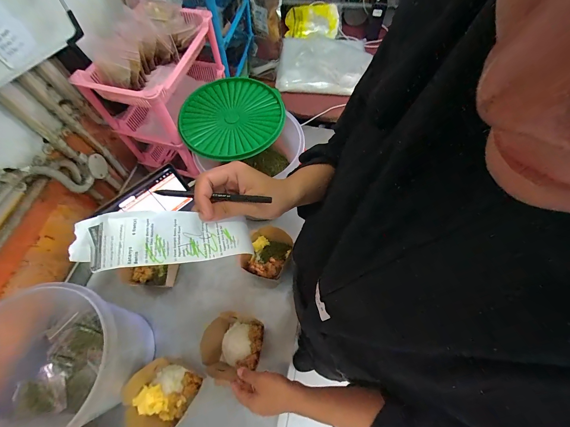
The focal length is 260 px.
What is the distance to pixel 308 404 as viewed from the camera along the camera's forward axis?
0.392 m

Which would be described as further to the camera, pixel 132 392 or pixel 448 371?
pixel 132 392

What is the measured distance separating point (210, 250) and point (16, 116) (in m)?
0.535

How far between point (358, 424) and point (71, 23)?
2.840 ft

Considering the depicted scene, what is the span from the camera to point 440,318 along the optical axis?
0.309 metres

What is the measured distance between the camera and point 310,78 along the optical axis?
3.088 feet

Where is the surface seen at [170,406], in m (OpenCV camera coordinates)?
(-0.233, 0.392, 0.525)

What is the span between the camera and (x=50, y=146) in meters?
0.574

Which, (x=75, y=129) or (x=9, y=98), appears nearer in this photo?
(x=9, y=98)

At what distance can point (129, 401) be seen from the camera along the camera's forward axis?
1.711 feet

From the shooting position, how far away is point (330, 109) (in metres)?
0.911

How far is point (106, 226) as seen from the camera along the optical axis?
0.249 meters

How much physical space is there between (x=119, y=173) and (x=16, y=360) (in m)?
0.485

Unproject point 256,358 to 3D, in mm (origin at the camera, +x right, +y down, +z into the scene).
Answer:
(-62, 314, 562)

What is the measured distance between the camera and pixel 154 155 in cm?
80.5

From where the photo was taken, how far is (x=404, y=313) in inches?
13.10

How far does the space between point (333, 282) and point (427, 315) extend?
126mm

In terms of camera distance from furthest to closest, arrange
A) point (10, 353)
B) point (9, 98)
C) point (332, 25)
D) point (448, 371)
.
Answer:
point (332, 25) > point (10, 353) > point (9, 98) > point (448, 371)

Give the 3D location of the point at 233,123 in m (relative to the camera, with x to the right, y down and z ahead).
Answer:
(-0.124, -0.218, 0.627)

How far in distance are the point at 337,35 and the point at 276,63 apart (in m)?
0.303

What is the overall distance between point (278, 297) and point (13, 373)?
1.880 ft

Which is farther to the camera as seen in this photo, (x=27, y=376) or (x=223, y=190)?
(x=27, y=376)

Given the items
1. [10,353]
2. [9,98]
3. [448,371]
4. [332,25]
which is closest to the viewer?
[448,371]
